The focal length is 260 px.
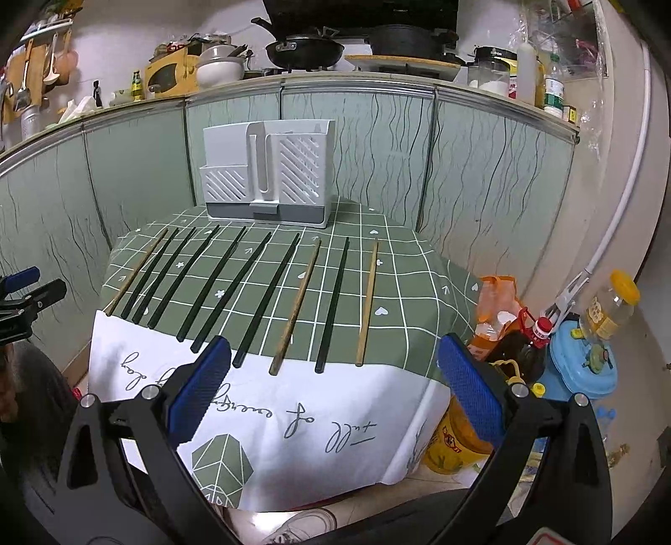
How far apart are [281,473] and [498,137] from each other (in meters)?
0.775

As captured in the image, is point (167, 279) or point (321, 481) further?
point (167, 279)

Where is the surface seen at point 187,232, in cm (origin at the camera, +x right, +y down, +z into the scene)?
(-27.5, -6.8, 43.0)

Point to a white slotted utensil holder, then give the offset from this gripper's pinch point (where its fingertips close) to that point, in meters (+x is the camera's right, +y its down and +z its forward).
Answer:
(268, 172), offset (-0.109, -0.197, 0.273)

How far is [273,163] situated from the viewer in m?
0.393

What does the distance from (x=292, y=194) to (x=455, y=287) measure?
0.984 ft

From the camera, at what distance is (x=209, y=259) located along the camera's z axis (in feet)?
1.162

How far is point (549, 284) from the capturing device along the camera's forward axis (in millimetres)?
564

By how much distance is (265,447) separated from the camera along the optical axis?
0.156 meters

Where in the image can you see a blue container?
(583, 360)

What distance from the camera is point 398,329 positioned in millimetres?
263

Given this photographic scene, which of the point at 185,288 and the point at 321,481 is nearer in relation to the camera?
the point at 321,481

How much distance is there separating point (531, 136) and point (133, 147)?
4.004 ft

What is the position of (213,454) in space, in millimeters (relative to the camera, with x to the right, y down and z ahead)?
(-89, 140, 140)

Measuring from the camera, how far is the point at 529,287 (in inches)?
26.85

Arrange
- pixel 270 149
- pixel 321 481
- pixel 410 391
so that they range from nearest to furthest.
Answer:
pixel 321 481
pixel 410 391
pixel 270 149

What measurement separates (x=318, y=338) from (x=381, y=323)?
71 mm

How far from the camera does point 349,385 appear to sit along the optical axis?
21.0cm

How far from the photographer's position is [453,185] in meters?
0.625
